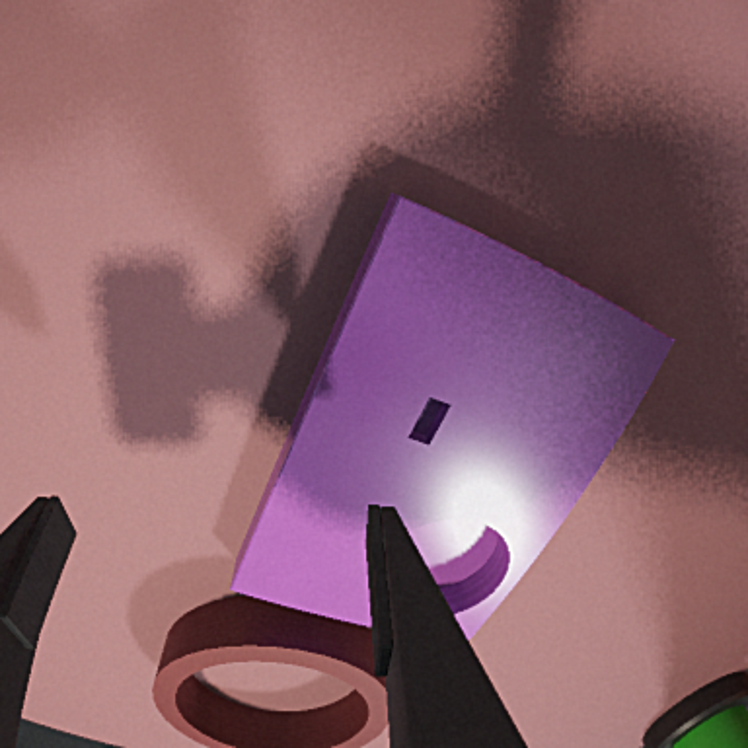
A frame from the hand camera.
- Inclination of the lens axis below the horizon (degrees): 67°
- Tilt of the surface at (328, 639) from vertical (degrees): 0°
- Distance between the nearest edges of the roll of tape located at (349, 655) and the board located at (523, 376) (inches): 0.4 in
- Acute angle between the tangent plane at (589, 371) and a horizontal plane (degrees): 0°
